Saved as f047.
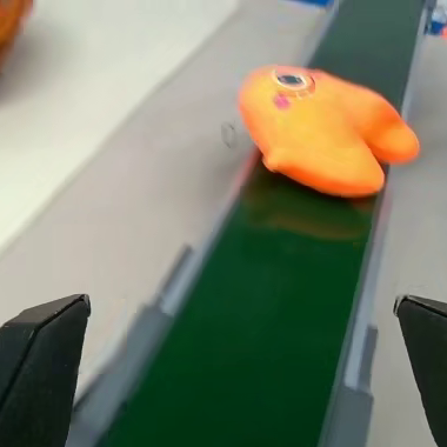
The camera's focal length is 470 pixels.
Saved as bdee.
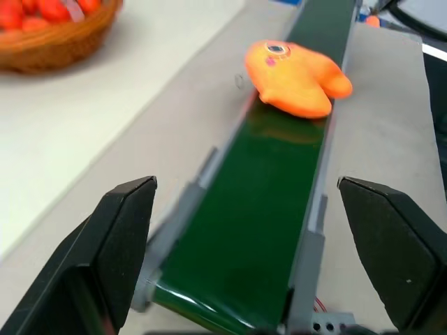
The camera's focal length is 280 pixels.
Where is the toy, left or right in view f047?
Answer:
right
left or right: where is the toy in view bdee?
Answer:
right
